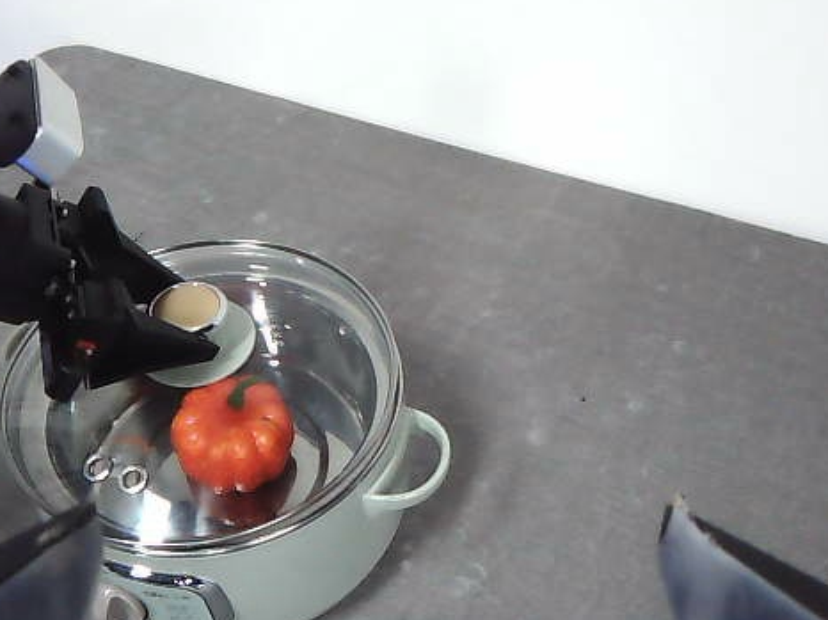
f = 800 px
required lateral move for the pot at column 269, row 562: Left
measured fingertip distance to the pumpkin at column 233, row 432: 0.39 m
the pot at column 269, row 562 forward offset from fingertips along the tool axis: 0.26 m
hand-cam up/down offset from the tool axis to the pot at column 269, row 562: Down: 0.19 m
